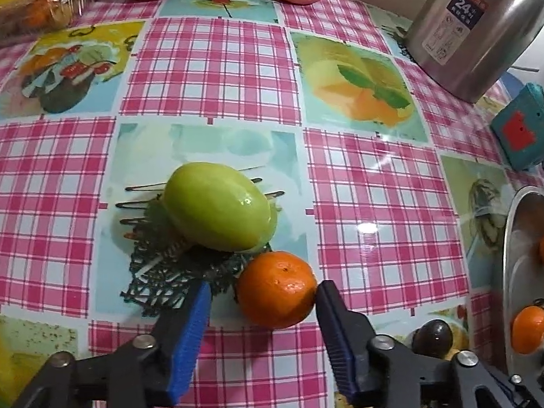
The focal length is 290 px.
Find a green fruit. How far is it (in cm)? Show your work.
Pixel: (219, 205)
Opposite edges: (205, 248), (233, 168)
Apparent span = √((233 − 205)² + (248 − 168)²) = 85 px
Physical span ≈ 3.9 cm
Distance = focal length × physical span / apparent span = 290 × 3.9 / 85 = 13.3 cm
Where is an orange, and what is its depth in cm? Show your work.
Pixel: (276, 288)
Opposite edges: (276, 251), (276, 329)
Apparent span = 329 − 251 = 78 px
Physical span ≈ 3.5 cm
Distance = focal length × physical span / apparent span = 290 × 3.5 / 78 = 13.0 cm
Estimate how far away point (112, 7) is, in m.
0.219
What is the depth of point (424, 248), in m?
0.176
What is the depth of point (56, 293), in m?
0.123
